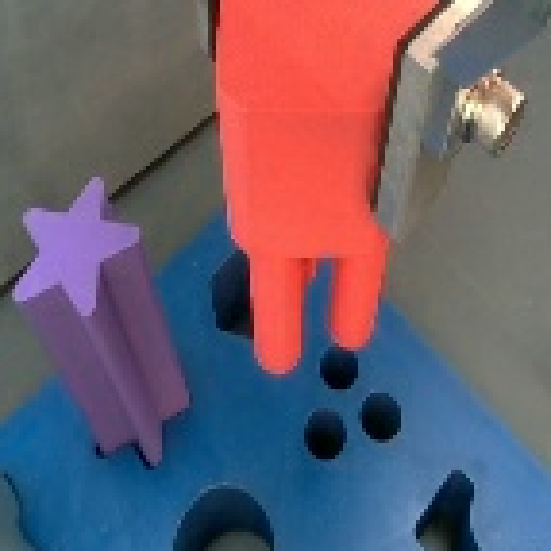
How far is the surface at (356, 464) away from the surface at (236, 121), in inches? Around 6.7 inches.
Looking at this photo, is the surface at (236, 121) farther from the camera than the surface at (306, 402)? No.
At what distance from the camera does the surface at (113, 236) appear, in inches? Around 8.1 inches.
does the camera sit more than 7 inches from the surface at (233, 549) Yes.
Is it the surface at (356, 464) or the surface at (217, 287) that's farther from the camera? The surface at (217, 287).
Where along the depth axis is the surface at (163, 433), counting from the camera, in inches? Around 11.1 inches.
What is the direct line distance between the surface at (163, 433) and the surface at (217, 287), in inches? Around 2.8 inches.
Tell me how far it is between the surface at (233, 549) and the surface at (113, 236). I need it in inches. Around 6.0 inches.
